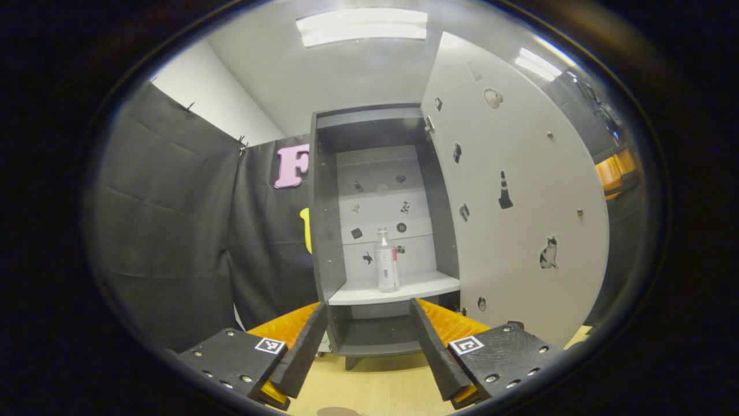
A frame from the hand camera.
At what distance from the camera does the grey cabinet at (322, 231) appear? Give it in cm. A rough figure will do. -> 49
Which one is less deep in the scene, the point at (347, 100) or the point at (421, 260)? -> point at (421, 260)
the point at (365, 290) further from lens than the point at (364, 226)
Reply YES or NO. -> NO
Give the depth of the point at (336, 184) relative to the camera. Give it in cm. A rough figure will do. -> 75
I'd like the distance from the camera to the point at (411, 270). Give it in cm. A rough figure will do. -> 66
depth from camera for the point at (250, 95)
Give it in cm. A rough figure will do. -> 153
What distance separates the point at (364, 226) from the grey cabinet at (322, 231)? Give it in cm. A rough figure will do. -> 26
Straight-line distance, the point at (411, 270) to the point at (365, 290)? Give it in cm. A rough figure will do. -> 23
